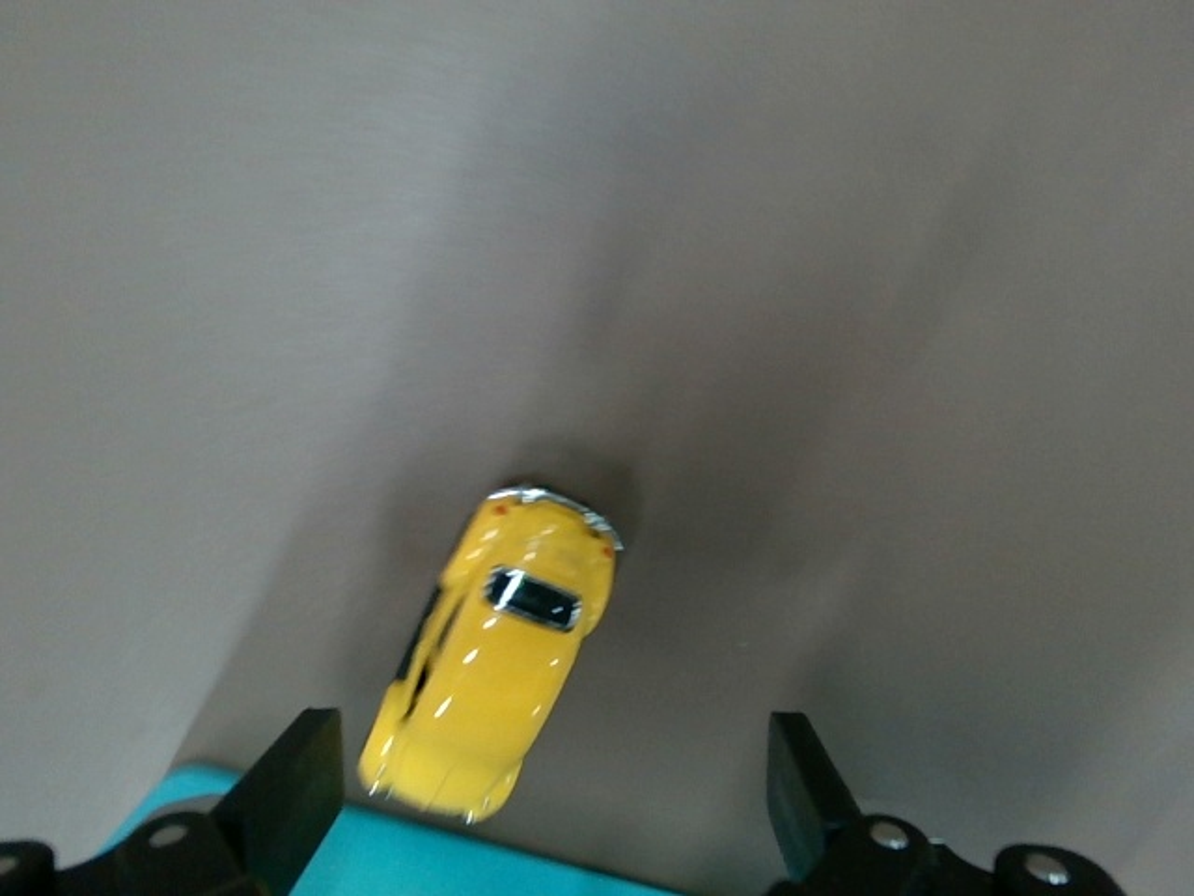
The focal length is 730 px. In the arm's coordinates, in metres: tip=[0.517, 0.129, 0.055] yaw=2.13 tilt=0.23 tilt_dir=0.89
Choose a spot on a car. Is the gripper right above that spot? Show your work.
Car: pixel (495, 656)
Going straight down, the gripper lands at: (555, 657)
Error right in the picture ≈ -0.015 m
Error up in the picture ≈ 0.002 m
Picture right, in the arm's axes = (cos(yaw), sin(yaw)) = (cos(2.13), sin(2.13)) = (-0.531, 0.848)
Picture up, in the arm's axes = (-sin(yaw), cos(yaw)) = (-0.848, -0.531)
Move = error right · picture right + error up · picture up = -0.015 · (-0.531, 0.848) + 0.002 · (-0.848, -0.531) = (0.006, -0.014) m
Goal = tip + move = (0.517, 0.129) + (0.006, -0.014) = (0.523, 0.115) m
Length of the move = √(0.006² + (-0.014)²) = 0.015 m
Lined up (within 0.02 m)? 0.015 < 0.02, so yes
